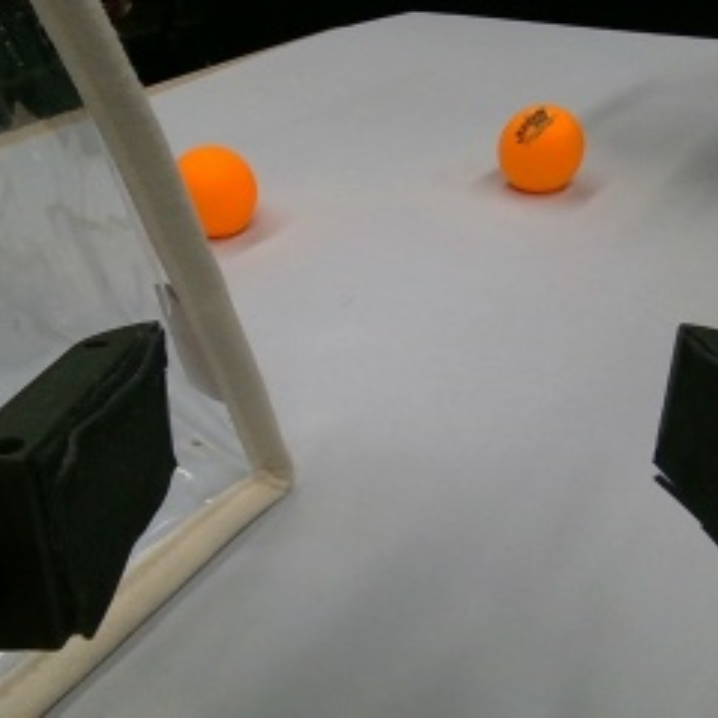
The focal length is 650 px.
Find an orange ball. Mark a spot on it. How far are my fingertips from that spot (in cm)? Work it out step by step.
Where the fingertips would meet: at (429, 370), depth ≈ 11.2 cm
Orange ball: at (545, 139), depth ≈ 29.8 cm
Ahead = object depth - fingertip depth = 29.8 - 11.2 = 18.6 cm
Right of the fingertips ≈ 7.1 cm
Down from the fingertips ≈ -10.3 cm
Distance = √(ahead² + right² + down²) = √(18.6² + 7.1² + (-10.3)²) = 22.4 cm
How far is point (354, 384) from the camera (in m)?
0.215
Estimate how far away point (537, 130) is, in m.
0.299
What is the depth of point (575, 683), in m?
0.135
